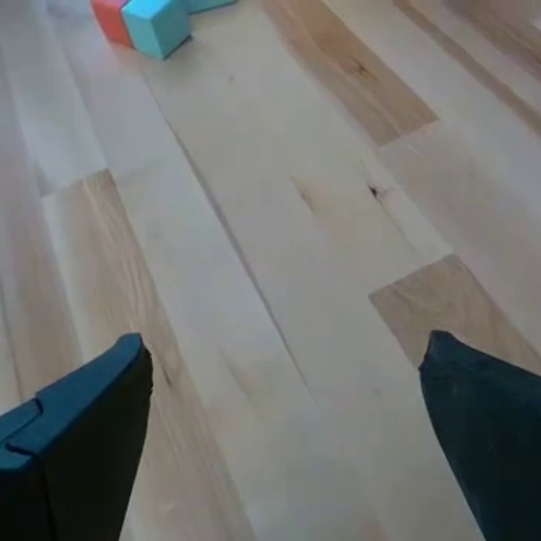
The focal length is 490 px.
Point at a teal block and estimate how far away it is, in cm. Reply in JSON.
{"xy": [157, 30], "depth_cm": 31.8}
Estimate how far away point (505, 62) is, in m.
0.279
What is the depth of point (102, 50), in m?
0.352
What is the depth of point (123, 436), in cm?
8.6
